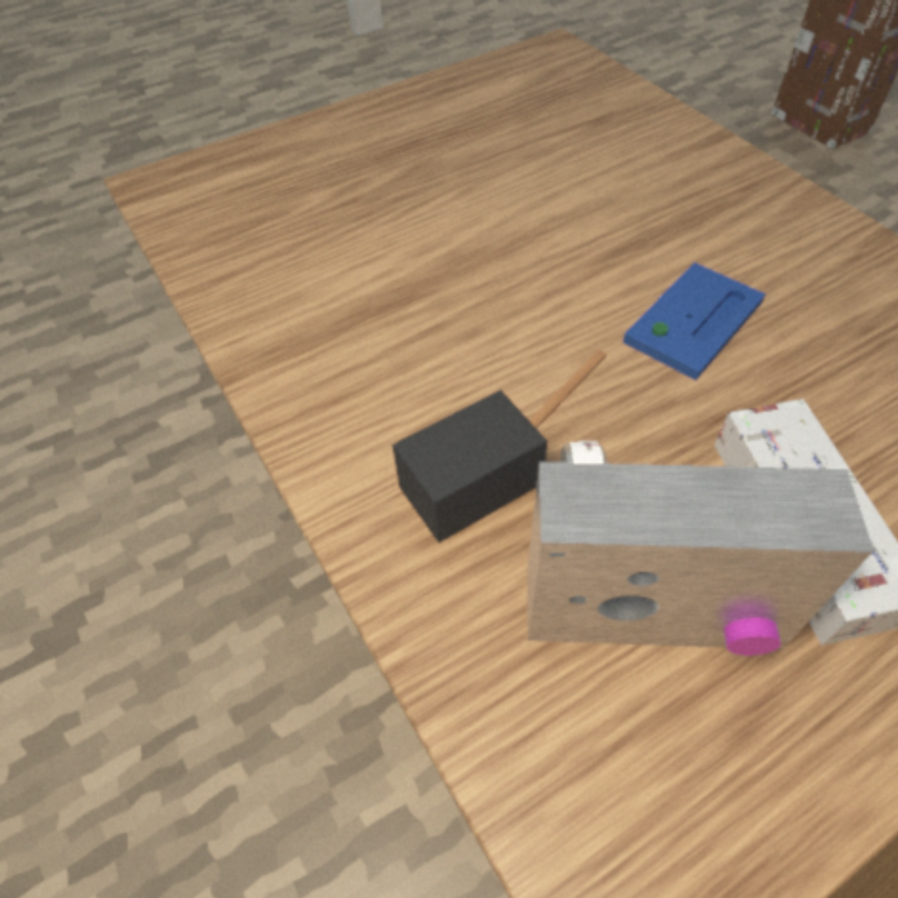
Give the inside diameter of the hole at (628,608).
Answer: 5cm
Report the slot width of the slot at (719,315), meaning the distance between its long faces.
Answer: 2cm
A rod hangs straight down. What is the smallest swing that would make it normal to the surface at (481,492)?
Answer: 90°
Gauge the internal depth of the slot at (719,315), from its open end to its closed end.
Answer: 1cm
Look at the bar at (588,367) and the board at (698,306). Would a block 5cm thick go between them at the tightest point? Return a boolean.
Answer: false
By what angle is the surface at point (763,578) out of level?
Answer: 90°
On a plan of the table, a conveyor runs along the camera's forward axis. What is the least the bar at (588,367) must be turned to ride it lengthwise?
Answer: 43°
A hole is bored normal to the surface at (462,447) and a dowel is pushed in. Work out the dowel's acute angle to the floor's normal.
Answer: 0°
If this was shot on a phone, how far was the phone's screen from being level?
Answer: 37°
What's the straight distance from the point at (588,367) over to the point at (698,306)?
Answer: 16cm
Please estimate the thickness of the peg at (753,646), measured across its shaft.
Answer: 4cm
